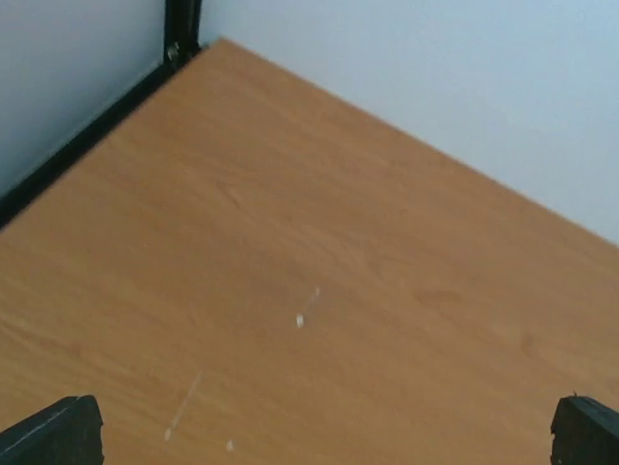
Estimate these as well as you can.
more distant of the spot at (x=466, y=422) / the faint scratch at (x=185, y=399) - the spot at (x=466, y=422)
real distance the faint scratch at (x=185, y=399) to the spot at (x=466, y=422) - 21.5 cm
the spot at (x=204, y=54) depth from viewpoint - 54.5 cm
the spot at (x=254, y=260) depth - 40.4 cm
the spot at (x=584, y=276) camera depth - 51.6 cm
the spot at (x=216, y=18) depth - 56.4 cm
